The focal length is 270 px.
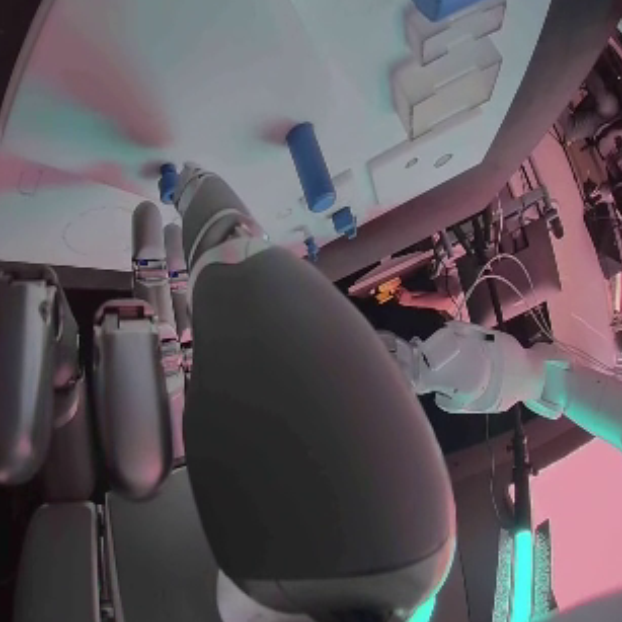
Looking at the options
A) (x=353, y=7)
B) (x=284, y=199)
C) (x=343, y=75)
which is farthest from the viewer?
(x=284, y=199)

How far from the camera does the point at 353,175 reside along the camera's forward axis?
0.774ft

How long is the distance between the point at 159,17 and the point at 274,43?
0.050 metres

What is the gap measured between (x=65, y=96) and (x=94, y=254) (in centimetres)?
14.2

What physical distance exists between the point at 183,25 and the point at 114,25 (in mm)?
26

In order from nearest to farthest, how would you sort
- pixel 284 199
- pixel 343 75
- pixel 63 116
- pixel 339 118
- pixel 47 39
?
pixel 47 39 → pixel 63 116 → pixel 343 75 → pixel 339 118 → pixel 284 199

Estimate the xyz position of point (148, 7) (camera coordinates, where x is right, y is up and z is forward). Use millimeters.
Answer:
(-49, 84, 58)

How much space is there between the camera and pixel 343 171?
0.744ft

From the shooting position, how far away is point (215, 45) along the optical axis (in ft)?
0.280

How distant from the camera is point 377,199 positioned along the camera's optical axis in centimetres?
30.8

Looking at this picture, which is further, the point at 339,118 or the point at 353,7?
the point at 339,118

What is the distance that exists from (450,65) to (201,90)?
0.451 ft

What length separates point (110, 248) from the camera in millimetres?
178

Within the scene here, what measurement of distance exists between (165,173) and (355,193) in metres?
0.200

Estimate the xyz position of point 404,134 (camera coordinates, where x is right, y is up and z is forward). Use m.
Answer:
(0.082, 0.113, 0.206)

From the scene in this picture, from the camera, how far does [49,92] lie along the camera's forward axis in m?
0.057

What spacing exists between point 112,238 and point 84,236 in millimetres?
23

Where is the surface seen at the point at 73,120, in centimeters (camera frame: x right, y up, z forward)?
(-9.5, 6.6, 7.3)

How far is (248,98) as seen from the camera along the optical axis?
119mm

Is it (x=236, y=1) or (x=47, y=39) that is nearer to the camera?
(x=47, y=39)

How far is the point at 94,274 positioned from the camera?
0.209m

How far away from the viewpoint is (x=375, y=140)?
0.659 feet

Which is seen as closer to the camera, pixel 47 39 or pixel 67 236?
pixel 47 39
